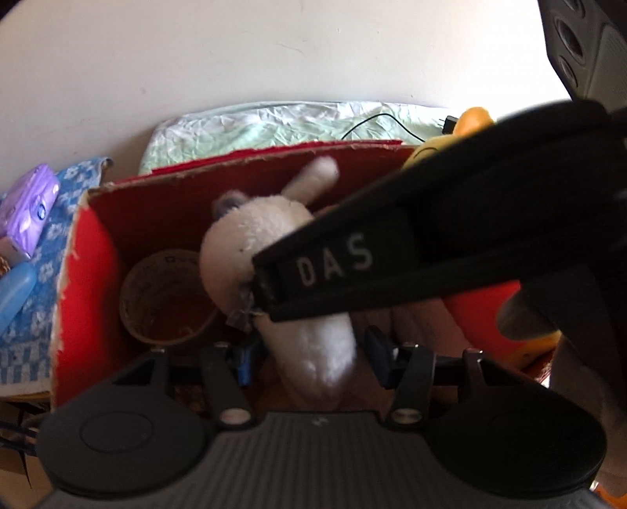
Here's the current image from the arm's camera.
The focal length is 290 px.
### Is the distance from the camera to point (183, 255) greater than the distance to point (459, 31)? Format: JSON
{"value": false}

### How far is point (225, 49) from point (459, 31)? [millimeters] Format: JSON
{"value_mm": 502}

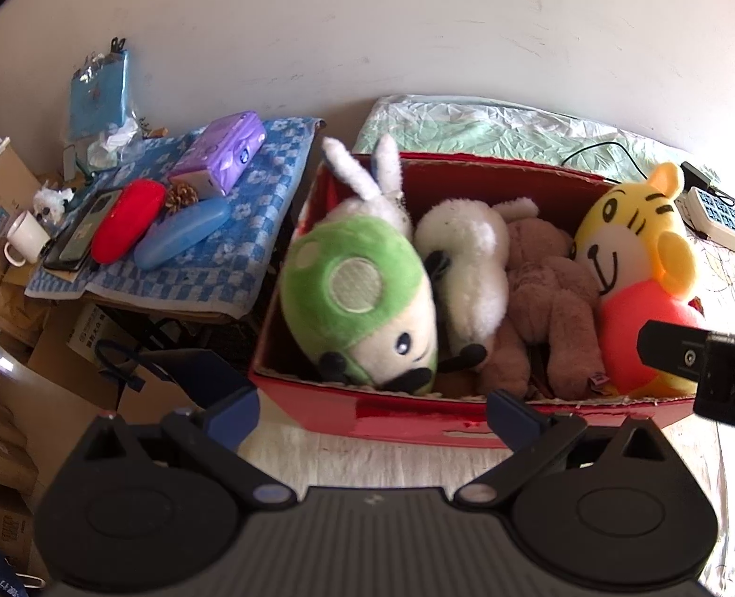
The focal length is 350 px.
### Is the distance from the camera to point (665, 242) greater than the distance to point (196, 235)? Format: JSON
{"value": false}

### How far is point (669, 200) from point (665, 242)? [millimeters] Format: JSON
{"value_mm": 40}

